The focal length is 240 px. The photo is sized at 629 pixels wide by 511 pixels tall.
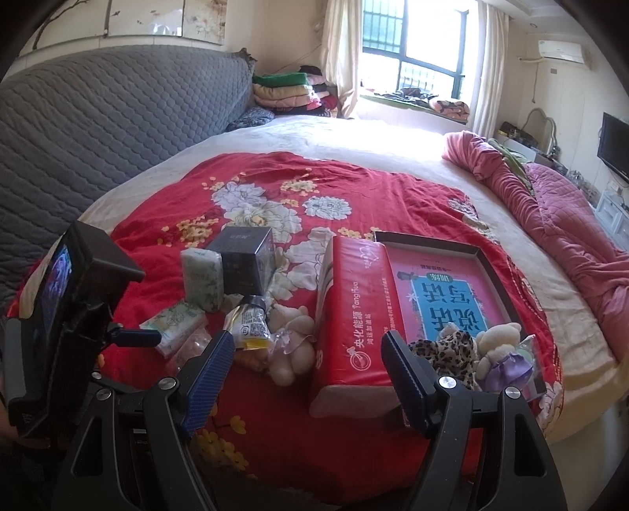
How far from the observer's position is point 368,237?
1.414 feet

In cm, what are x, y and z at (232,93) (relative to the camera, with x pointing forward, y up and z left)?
(121.2, 113.6, 50.3)

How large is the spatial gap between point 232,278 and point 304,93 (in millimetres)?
1862

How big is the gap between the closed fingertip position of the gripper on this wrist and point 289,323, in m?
0.122

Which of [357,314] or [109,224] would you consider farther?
[109,224]

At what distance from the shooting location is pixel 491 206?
0.645 meters

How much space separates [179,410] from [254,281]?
0.810 ft

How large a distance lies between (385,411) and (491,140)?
1321 millimetres

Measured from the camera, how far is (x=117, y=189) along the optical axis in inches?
22.00

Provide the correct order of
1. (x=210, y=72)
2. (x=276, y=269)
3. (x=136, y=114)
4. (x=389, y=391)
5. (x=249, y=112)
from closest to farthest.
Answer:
(x=389, y=391) < (x=276, y=269) < (x=136, y=114) < (x=210, y=72) < (x=249, y=112)

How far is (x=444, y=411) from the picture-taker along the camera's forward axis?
61 millimetres

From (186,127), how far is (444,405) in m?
1.264

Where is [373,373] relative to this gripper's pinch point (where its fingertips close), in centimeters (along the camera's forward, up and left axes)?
(3.0, -3.8, -4.5)

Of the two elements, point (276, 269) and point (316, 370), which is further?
point (276, 269)

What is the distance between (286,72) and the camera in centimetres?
200.9

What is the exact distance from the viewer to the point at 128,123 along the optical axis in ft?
1.845

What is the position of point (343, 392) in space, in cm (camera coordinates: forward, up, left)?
(15.4, -8.6, -2.3)

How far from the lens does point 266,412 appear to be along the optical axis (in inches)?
8.09

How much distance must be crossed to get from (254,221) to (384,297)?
314mm

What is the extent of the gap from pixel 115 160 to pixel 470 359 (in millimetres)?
1004

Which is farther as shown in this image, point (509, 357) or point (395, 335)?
point (509, 357)

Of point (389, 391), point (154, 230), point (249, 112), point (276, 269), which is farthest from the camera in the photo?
point (249, 112)

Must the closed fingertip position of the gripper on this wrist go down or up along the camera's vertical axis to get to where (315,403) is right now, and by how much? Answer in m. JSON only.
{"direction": "down", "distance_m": 0.075}

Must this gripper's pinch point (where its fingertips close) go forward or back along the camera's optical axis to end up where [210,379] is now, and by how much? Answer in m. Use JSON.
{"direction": "back", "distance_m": 0.044}

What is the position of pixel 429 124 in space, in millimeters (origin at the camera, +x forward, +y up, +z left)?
(2305, 1754, -1450)

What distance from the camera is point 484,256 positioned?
36.5cm

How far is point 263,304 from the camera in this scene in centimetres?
27.0
